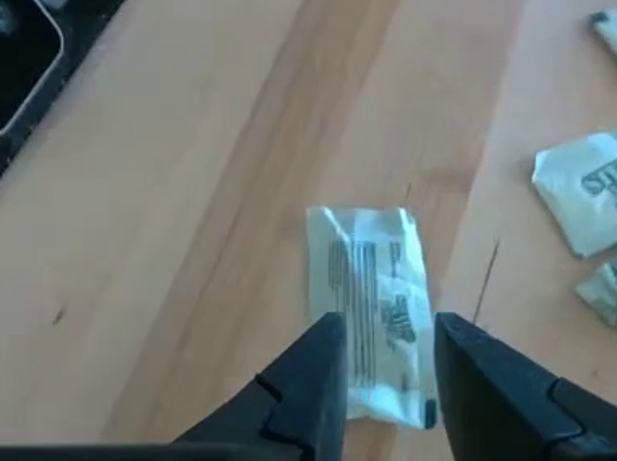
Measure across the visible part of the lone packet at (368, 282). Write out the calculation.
True size ≈ 5.9 cm
Opposite edges: (364, 207), (377, 419)
Size in pixels = √((377 - 364)² + (419 - 207)²) = 212 px
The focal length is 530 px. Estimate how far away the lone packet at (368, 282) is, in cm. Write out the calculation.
Depth = focal length · true size / size in pixels = 530 · 5.9 / 212 = 14.8 cm
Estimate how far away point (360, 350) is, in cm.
13.8
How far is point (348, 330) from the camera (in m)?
0.14
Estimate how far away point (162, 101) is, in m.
0.17
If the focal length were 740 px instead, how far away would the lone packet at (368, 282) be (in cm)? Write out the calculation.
Depth = focal length · true size / size in pixels = 740 · 5.9 / 212 = 20.6 cm
